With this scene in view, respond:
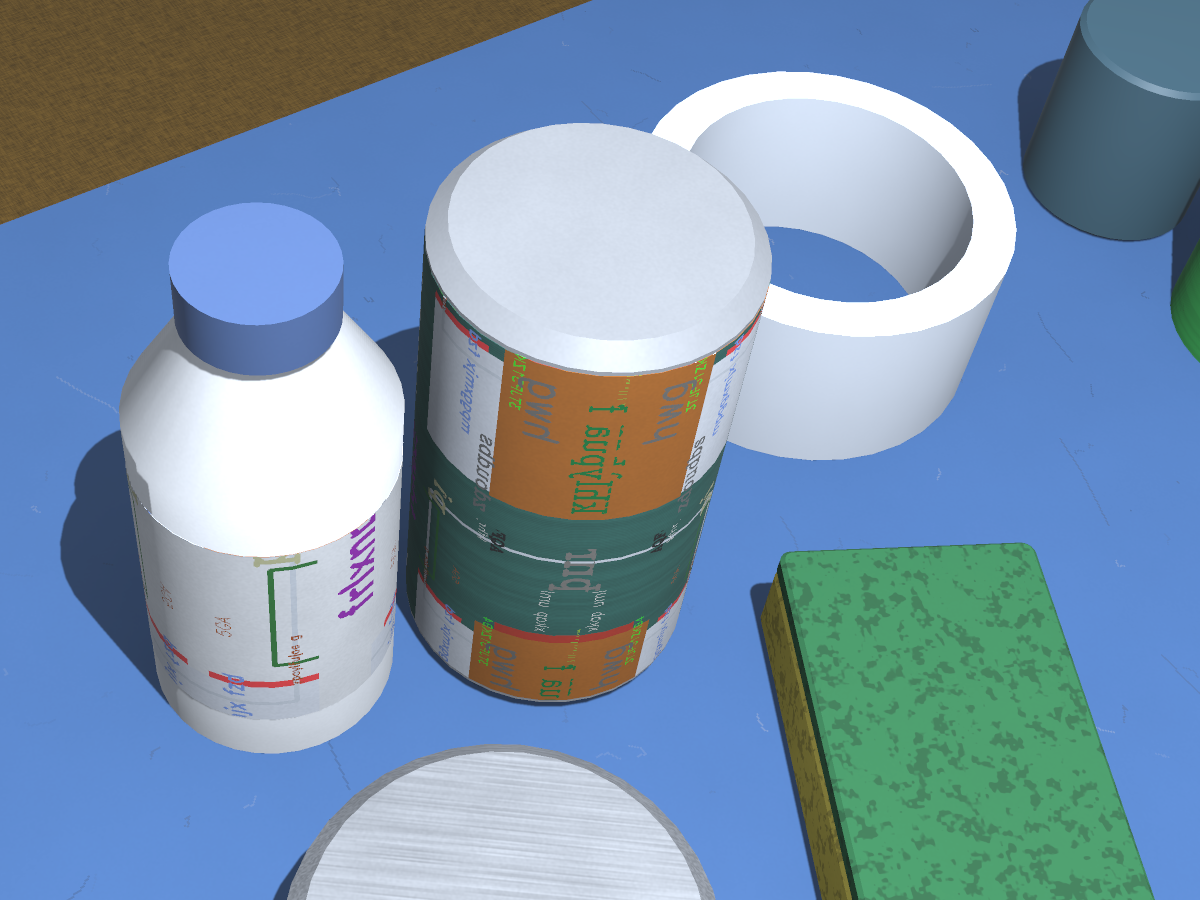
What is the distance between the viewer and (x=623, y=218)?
330mm

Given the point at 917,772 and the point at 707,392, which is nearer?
the point at 707,392

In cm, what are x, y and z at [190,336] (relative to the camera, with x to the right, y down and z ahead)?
(-7.1, -2.0, 30.5)

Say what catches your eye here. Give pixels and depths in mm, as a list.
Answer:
- bottle (265,485): 317 mm
- can (573,401): 317 mm

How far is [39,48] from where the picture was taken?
1.76 m

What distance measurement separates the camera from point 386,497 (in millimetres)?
341

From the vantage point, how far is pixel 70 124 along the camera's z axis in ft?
5.56

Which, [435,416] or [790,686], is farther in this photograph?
[790,686]

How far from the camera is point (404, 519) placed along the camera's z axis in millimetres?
431

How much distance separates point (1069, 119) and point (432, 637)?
0.813ft

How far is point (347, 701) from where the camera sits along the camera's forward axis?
0.38 meters

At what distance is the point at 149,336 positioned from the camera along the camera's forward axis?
1.505 feet

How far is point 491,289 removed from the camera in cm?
31.5

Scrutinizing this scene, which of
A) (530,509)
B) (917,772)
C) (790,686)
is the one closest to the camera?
(530,509)

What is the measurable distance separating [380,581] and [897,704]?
0.12 m

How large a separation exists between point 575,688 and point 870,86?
19.4cm

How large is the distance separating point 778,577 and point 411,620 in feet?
0.28

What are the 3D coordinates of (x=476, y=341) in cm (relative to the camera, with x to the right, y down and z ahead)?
(-2.2, -2.0, 31.7)
